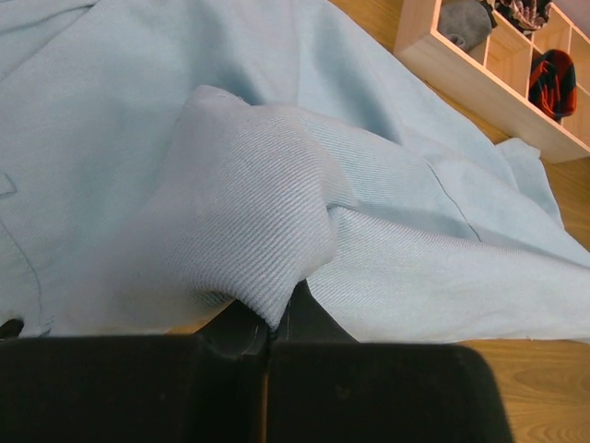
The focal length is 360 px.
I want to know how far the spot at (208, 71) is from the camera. About 27.6cm.
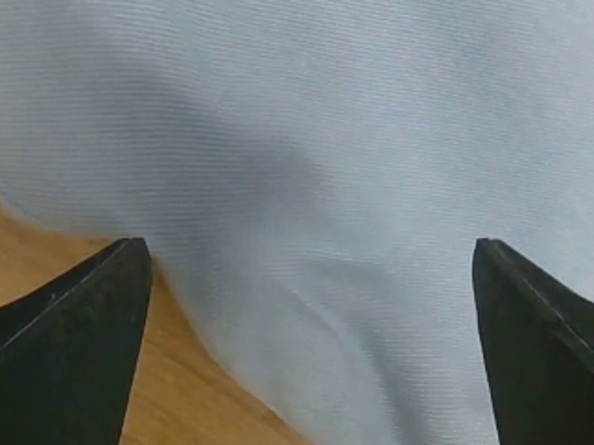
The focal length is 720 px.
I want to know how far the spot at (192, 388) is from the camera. About 23.6cm.
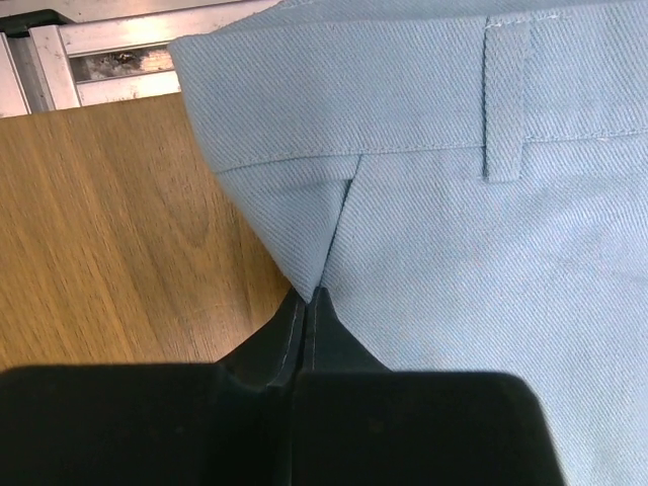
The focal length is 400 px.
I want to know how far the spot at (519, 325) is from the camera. About 15.2cm.
